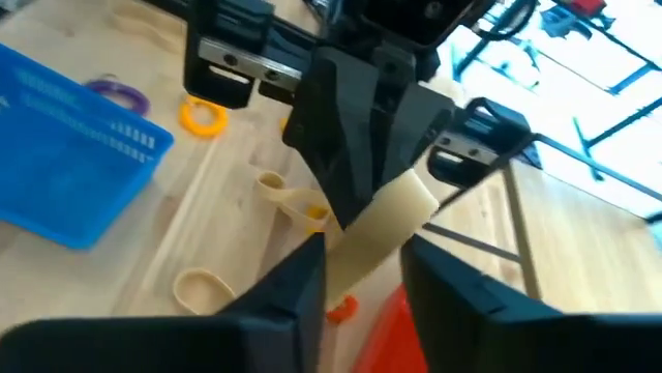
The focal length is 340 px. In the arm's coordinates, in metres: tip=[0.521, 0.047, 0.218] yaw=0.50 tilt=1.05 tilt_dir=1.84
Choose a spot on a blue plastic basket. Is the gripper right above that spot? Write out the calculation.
Blue plastic basket: at (84, 150)
Where the gripper would land: (371, 242)
Offset right in the picture ≈ -0.178 m
Offset up in the picture ≈ 0.153 m
Picture right, in the arm's axes = (cos(yaw), sin(yaw)) = (cos(0.50), sin(0.50)) = (0.878, 0.479)
Picture up, in the arm's axes = (-sin(yaw), cos(yaw)) = (-0.479, 0.878)
Move = offset right × picture right + offset up × picture up = -0.178 × (0.878, 0.479) + 0.153 × (-0.479, 0.878) = (-0.230, 0.049) m
Target = tip + move = (0.521, 0.047) + (-0.230, 0.049) = (0.291, 0.096) m
Length of the move = √((-0.230)² + 0.049²) = 0.235 m
Lined up (within 0.02 m)? 0.235 ≥ 0.02, so no
